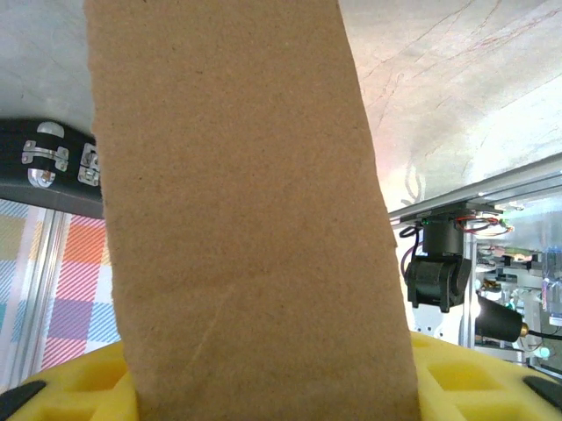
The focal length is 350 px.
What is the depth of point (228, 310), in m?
0.07
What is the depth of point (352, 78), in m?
0.07
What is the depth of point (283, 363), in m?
0.07
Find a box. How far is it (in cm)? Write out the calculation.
Location: (246, 219)
Opposite edges: (106, 227), (381, 195)
Size in pixels = √((381 − 106)² + (227 − 195)²) = 277 px
Real size ≈ 5.5 cm
Distance = focal length × real size / size in pixels = 350 × 5.5 / 277 = 6.9 cm
